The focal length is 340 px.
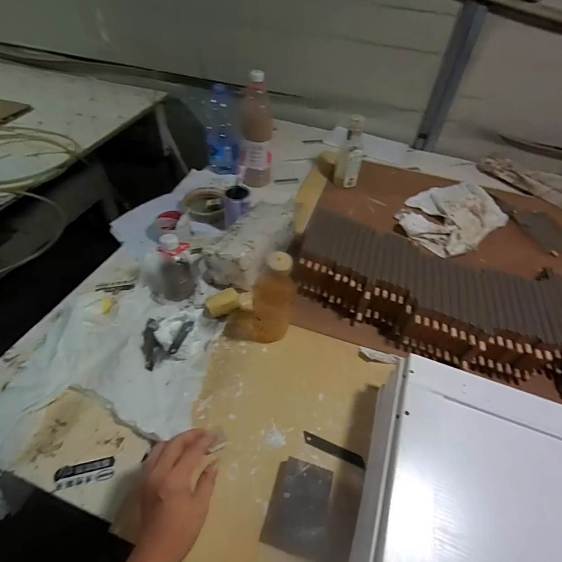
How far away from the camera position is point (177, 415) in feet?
1.852

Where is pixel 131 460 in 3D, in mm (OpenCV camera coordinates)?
(-225, 270, 517)

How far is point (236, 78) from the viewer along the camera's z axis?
1.335 meters

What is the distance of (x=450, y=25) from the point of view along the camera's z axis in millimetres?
1067

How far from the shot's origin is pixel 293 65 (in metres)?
1.270

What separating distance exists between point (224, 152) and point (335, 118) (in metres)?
0.563

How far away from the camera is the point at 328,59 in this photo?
1.238m

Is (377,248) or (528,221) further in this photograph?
(528,221)

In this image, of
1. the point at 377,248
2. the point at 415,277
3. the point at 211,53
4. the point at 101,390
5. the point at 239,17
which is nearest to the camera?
the point at 101,390

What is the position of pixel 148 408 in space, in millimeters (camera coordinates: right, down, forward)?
(-218, 210, 565)

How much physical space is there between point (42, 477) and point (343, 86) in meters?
1.409

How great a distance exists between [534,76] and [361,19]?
1.909ft

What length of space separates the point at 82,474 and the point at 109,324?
10.09 inches

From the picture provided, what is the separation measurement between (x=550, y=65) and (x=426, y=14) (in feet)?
1.334

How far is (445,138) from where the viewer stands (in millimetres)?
1296

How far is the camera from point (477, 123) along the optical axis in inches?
48.45

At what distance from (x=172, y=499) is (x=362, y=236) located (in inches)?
23.78

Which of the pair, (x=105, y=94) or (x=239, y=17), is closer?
(x=239, y=17)

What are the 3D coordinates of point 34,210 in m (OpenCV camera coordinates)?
(-1.037, -0.295, 1.446)

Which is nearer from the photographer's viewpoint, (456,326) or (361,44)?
(456,326)

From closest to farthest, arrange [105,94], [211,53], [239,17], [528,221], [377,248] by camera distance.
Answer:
[377,248] < [528,221] < [239,17] < [211,53] < [105,94]

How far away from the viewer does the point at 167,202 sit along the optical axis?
3.313ft

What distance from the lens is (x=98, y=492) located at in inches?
19.46
